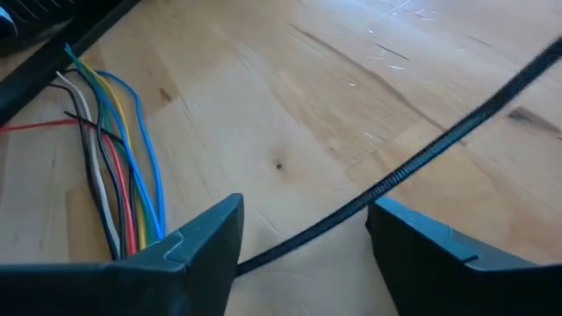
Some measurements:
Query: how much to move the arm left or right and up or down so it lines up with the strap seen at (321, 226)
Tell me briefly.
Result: 0.005 metres right and 0.004 metres down in the gripper's frame.
